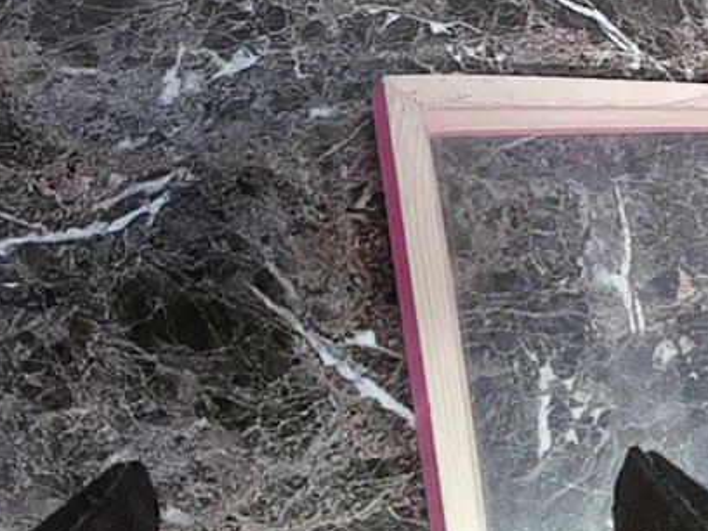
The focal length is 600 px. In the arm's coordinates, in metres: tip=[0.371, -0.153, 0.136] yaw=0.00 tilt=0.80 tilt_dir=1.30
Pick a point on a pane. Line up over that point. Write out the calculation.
Pane: pixel (656, 285)
Where the gripper would land: (300, 439)
Gap right in the picture ≈ 0.166 m
Gap up in the picture ≈ 0.058 m
Picture right, in the arm's axes = (cos(yaw), sin(yaw)) = (cos(0.00), sin(0.00)) = (1.000, 0.000)
Picture up, in the arm's axes = (-sin(yaw), cos(yaw)) = (0.000, 1.000)
Move = gap right × picture right + gap up × picture up = 0.166 × (1.000, 0.000) + 0.058 × (0.000, 1.000) = (0.166, 0.058) m
Goal = tip + move = (0.371, -0.153) + (0.166, 0.058) = (0.537, -0.095) m
Distance to move = √(0.166² + 0.058²) = 0.176 m
Lined up before moving (within 0.02 m)? 0.176 ≥ 0.02, so no
